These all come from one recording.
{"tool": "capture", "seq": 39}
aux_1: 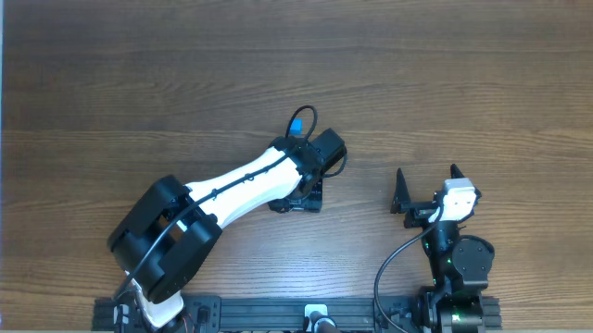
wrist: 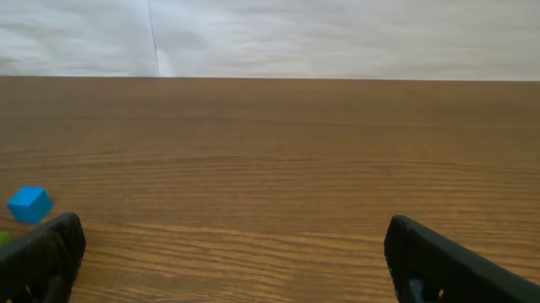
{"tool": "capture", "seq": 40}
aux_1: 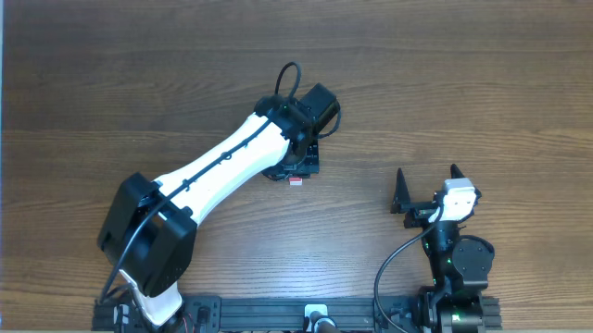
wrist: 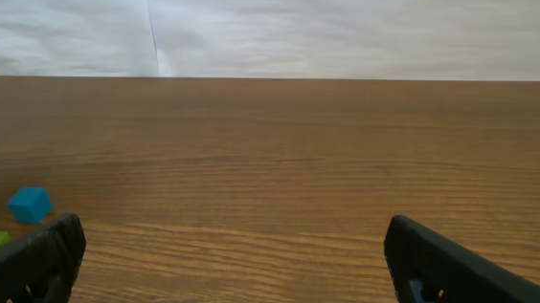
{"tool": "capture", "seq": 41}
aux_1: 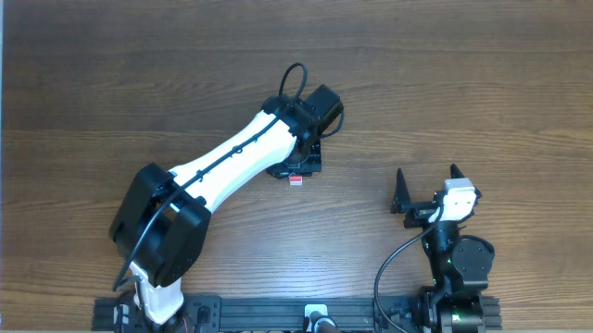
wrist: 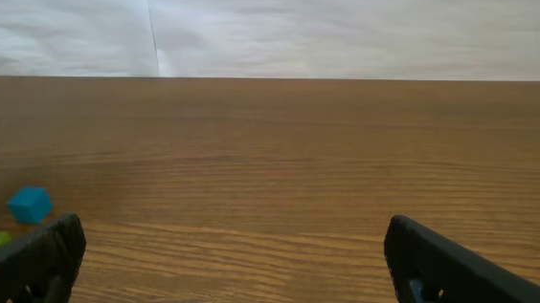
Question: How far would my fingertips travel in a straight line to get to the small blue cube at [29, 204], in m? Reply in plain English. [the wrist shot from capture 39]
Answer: That's about 0.306 m.

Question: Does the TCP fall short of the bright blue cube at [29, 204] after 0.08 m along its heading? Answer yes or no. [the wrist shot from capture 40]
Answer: Yes

